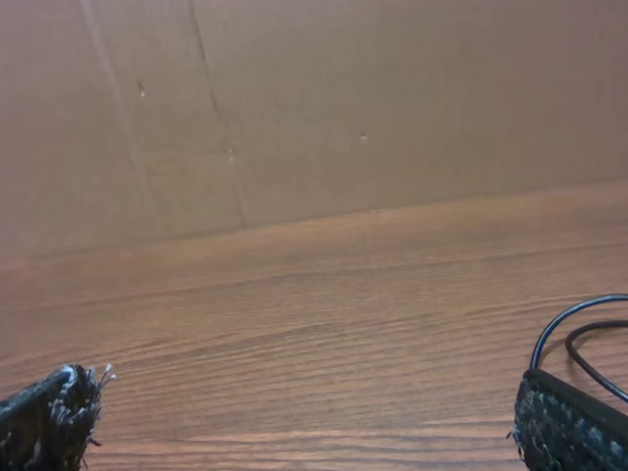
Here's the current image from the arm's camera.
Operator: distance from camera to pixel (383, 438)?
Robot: 29 cm
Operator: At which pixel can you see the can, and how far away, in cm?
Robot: not in this picture
